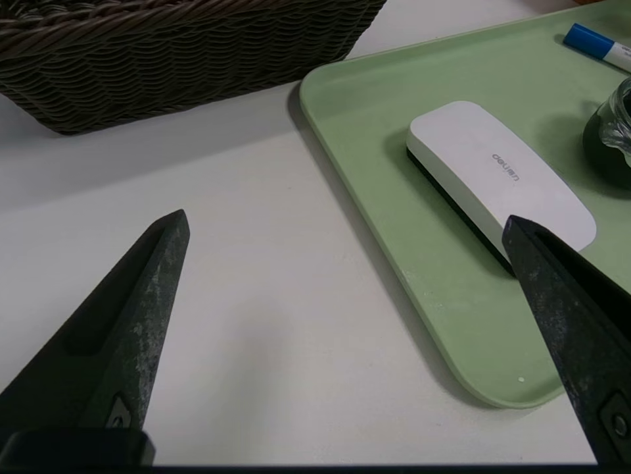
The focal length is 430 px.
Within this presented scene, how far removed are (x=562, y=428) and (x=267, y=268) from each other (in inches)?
7.17

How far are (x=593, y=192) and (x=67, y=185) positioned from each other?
360 mm

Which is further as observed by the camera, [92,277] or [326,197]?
[326,197]

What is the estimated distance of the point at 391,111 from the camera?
1.065 feet

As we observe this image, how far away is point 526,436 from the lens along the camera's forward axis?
0.219m

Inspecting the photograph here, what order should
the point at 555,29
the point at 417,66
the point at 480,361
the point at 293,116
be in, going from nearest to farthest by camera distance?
the point at 480,361 → the point at 293,116 → the point at 417,66 → the point at 555,29

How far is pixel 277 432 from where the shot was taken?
0.210m

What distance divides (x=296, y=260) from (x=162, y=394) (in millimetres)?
104

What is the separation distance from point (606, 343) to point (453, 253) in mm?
191

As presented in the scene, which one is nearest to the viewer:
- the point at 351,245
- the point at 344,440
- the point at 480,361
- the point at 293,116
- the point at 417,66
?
the point at 344,440

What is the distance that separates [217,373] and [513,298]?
0.178m

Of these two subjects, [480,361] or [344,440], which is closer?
[344,440]

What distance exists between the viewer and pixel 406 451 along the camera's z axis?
21.1cm

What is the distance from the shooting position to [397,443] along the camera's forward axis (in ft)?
0.696

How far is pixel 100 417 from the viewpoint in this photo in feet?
0.224

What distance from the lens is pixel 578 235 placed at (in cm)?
25.1

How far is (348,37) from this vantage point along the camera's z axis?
0.312 metres

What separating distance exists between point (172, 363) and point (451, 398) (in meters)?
0.150

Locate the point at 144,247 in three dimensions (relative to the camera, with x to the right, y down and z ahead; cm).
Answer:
(-4.1, 0.3, 10.2)

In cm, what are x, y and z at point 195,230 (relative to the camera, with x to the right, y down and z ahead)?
(-7.5, -0.4, 26.3)

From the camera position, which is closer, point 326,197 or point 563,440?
point 563,440

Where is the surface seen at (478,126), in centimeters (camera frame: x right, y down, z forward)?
(10.9, -7.4, 28.4)

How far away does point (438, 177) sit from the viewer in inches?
10.90
